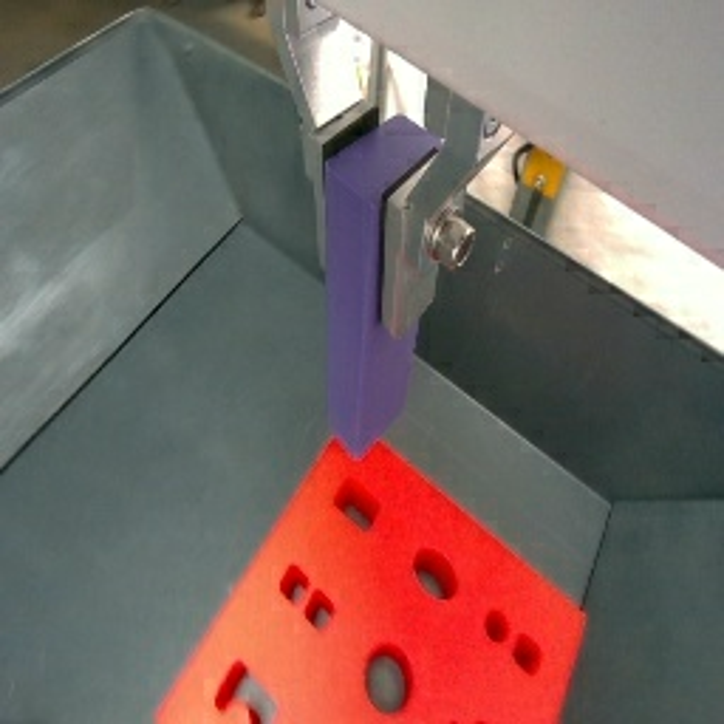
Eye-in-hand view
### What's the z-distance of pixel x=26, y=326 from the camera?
Along the camera's viewing axis, pixel x=26, y=326 is 435 millimeters out.

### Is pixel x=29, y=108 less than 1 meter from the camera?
yes

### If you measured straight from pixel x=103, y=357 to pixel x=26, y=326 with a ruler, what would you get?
distance from pixel x=103, y=357 to pixel x=26, y=326 is roughly 71 millimeters

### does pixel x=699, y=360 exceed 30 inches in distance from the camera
no

